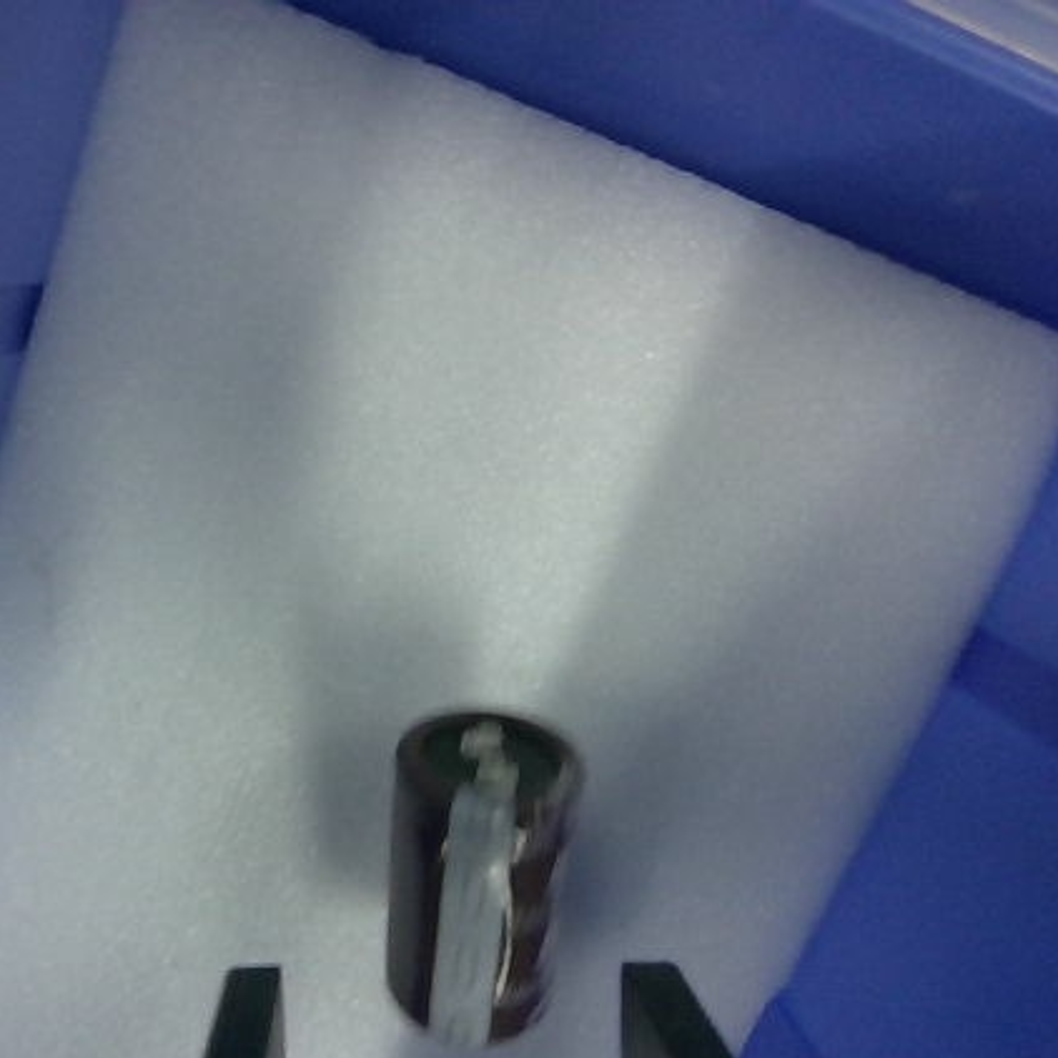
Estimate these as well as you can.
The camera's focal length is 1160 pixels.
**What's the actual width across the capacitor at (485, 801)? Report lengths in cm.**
3.0 centimetres

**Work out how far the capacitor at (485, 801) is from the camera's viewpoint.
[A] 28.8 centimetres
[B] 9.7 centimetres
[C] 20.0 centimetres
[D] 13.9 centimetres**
C

